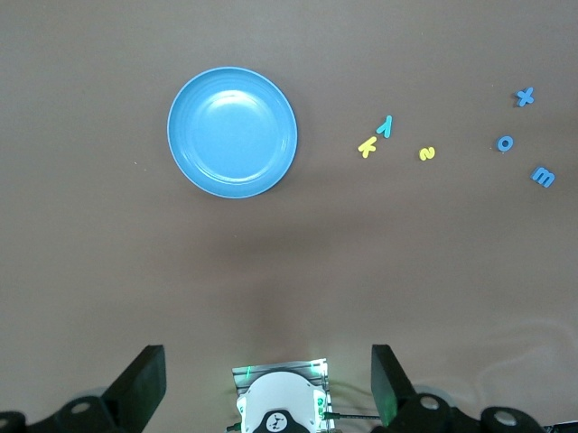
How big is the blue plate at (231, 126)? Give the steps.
Physical size ≈ 19.7 cm
Opposite edges: (232, 67), (232, 198)
Apparent size = 198 - 67 = 131 px
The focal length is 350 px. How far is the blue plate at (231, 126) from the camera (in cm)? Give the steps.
Depth = focal length · physical size / apparent size = 350 · 19.7 / 131 = 52.6 cm
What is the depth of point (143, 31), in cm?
50.3
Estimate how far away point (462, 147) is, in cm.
57.7
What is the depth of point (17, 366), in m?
0.686
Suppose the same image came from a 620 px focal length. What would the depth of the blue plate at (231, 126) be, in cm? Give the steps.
Depth = focal length · physical size / apparent size = 620 · 19.7 / 131 = 93.2 cm
